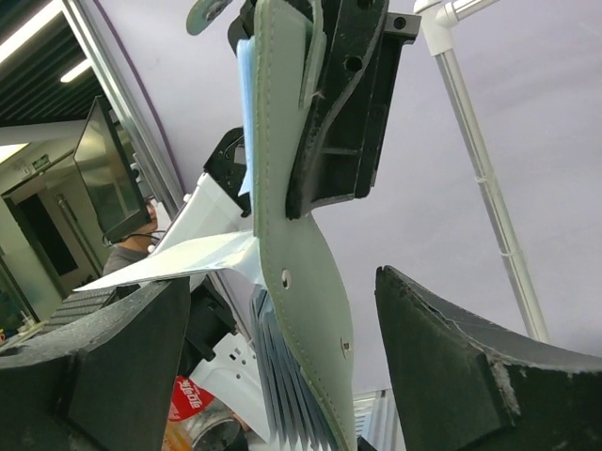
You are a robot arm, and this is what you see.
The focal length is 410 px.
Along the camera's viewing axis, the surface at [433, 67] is 0.586 m out.
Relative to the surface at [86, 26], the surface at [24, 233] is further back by 4.245 m.
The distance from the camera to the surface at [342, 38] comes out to 0.185 m.
